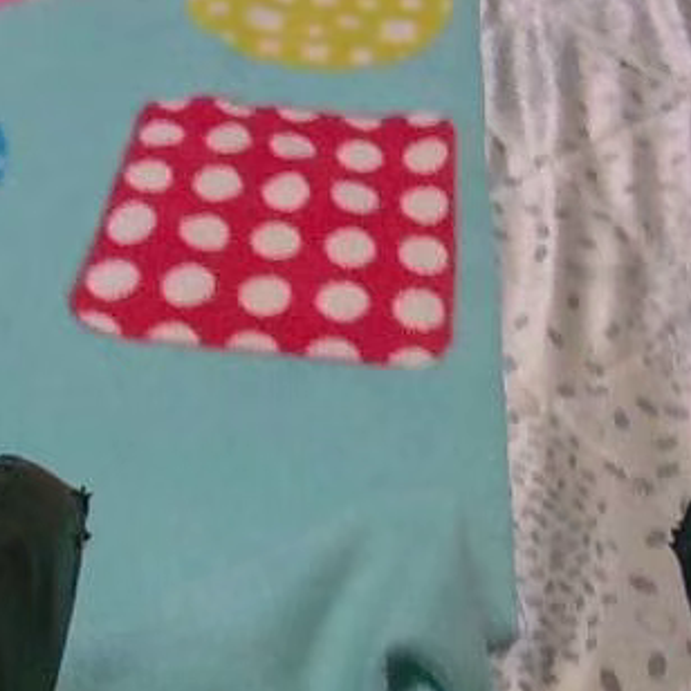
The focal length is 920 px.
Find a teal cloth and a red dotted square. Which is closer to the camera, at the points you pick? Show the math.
Teal cloth: at (297, 606), depth ≈ 23.0 cm
Red dotted square: at (261, 229), depth ≈ 34.8 cm
Comparison: 23.0 < 34.8
Closer: teal cloth
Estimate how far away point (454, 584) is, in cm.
23.2
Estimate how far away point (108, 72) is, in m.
0.405
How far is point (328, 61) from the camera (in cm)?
41.8
